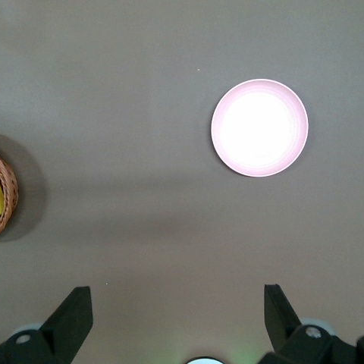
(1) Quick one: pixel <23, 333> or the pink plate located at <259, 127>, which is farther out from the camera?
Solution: pink plate located at <259, 127>
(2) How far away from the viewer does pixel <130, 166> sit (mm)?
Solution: 650
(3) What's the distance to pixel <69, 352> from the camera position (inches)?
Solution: 4.9
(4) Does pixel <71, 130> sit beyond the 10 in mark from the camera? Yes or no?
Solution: Yes.
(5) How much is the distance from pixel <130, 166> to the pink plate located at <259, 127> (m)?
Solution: 0.289
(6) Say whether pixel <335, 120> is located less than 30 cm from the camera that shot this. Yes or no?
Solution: No.
